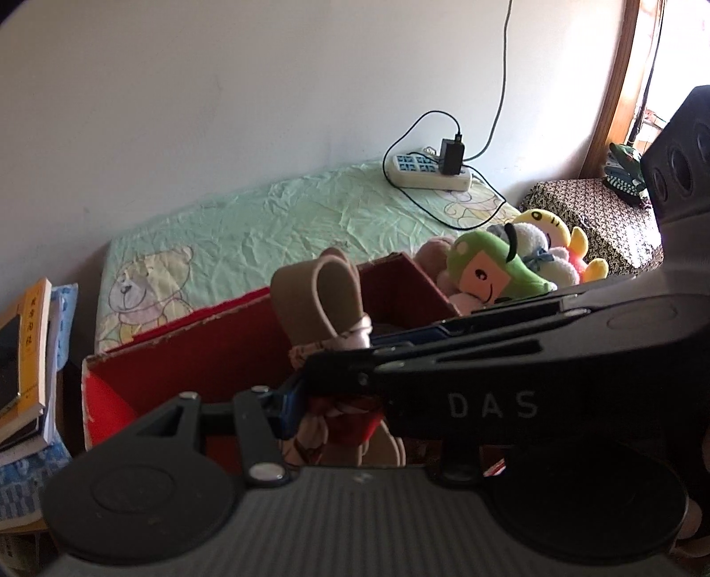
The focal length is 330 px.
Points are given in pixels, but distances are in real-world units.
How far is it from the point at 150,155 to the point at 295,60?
287 millimetres

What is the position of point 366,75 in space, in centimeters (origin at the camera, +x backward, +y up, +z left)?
(-52.3, 41.0, -0.3)

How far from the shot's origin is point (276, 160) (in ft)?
1.874

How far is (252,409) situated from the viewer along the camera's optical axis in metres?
0.087

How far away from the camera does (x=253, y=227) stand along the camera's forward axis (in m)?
0.517

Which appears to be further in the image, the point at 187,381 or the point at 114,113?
the point at 114,113

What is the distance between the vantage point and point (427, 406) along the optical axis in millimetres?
71

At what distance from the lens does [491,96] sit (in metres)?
0.698

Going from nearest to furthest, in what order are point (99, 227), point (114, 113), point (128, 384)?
1. point (128, 384)
2. point (114, 113)
3. point (99, 227)

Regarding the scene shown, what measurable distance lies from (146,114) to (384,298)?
17.95 inches

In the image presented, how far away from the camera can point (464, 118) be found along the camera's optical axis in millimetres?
710

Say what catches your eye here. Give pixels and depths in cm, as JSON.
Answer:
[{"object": "box", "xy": [178, 342], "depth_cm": 22.2}, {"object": "power strip", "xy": [426, 171], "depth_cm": 61.1}, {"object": "green sheet", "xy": [266, 222], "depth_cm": 52.7}]

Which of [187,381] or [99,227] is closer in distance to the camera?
[187,381]

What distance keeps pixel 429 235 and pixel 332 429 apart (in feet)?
1.454

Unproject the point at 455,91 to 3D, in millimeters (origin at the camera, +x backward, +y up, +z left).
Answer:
(-640, 470, -211)

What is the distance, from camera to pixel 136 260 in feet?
1.480

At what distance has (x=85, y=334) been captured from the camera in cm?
54.1
